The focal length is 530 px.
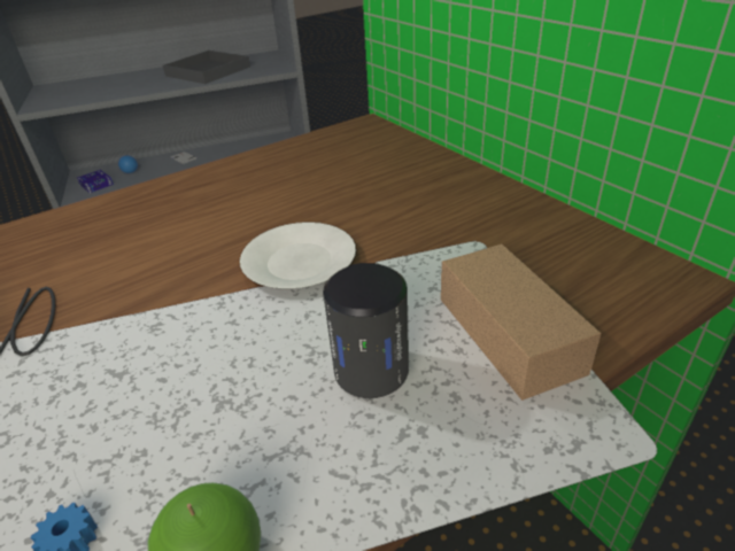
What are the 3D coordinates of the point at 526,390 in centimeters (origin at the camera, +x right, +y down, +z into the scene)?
(14.4, 10.4, 48.4)

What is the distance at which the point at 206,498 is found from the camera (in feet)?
1.17

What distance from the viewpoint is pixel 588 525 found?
1.02 metres

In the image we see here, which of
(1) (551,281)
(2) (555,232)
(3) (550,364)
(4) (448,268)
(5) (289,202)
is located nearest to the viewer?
(3) (550,364)

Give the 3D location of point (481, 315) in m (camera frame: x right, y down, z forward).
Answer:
(0.111, 0.039, 0.521)

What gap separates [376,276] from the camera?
1.553ft

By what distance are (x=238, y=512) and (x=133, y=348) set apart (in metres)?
0.29

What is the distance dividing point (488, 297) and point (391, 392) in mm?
132

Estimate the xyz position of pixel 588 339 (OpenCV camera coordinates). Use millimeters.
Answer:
(196, 57, 474)

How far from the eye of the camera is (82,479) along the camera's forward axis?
1.483ft

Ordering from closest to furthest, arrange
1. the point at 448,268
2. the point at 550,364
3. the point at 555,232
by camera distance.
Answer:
the point at 550,364 < the point at 448,268 < the point at 555,232

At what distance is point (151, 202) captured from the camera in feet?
2.77

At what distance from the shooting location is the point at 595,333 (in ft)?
1.56

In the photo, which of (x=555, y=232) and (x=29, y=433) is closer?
(x=29, y=433)

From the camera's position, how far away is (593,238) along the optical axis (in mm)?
695

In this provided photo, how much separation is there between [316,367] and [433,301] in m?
0.16

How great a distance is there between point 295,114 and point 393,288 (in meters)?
1.43

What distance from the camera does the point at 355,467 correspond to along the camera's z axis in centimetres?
44.6

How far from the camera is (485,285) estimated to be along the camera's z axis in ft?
1.77

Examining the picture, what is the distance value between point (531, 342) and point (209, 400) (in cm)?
30.5

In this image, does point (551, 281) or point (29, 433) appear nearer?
point (29, 433)

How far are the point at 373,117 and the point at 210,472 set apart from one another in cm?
81.3

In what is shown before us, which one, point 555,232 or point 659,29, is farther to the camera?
point 555,232
